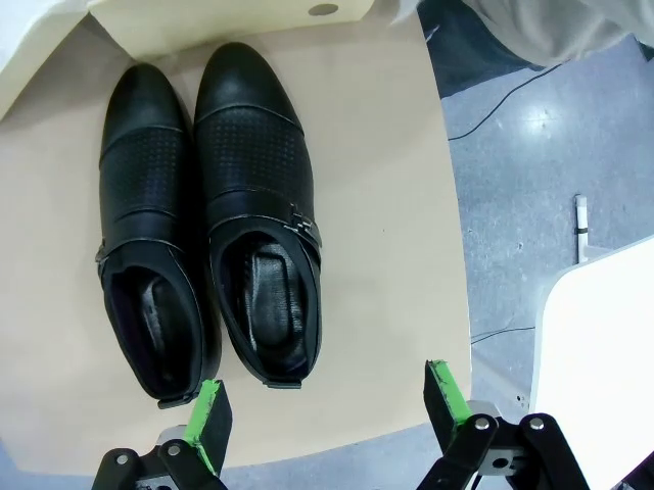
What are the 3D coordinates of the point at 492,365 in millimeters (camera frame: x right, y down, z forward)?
(345, 232, 696)

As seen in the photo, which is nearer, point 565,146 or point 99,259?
point 99,259

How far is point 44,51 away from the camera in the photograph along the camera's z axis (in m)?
0.185

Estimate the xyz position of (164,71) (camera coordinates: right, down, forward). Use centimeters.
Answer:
(-14.5, -16.4, 28.3)

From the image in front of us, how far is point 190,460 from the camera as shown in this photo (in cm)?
8.2

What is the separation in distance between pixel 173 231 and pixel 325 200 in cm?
14.0

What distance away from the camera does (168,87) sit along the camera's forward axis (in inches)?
10.23

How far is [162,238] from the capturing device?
8.69 inches

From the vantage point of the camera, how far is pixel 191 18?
9.12 inches

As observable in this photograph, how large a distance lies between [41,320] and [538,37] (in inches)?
26.63

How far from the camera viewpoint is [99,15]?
178 millimetres

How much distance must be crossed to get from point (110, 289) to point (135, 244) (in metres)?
0.039

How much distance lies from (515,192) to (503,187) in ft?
0.208

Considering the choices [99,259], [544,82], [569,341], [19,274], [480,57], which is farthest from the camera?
[544,82]

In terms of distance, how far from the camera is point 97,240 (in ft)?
0.972

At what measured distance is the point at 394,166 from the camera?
32.8 cm

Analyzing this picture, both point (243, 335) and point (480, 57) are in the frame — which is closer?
point (243, 335)

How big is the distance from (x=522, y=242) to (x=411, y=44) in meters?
1.261

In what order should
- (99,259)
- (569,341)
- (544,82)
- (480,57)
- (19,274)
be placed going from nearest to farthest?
(99,259) < (19,274) < (569,341) < (480,57) < (544,82)

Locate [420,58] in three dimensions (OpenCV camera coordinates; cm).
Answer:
(9.1, -18.9, 31.6)

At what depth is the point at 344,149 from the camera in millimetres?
319

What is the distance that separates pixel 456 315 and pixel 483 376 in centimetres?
43.8

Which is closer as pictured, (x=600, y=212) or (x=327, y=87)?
(x=327, y=87)
